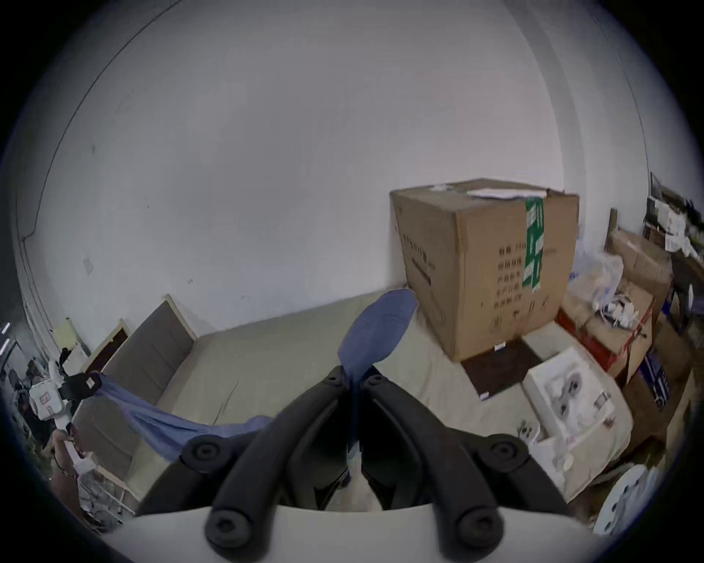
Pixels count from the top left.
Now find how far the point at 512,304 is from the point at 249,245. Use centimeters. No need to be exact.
115 cm
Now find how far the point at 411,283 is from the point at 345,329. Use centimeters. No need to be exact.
41 cm
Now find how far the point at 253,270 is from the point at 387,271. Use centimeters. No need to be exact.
73 cm
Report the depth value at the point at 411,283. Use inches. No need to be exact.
40 in
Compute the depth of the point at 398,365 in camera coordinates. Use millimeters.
677 mm
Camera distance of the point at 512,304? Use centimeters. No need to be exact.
52 cm
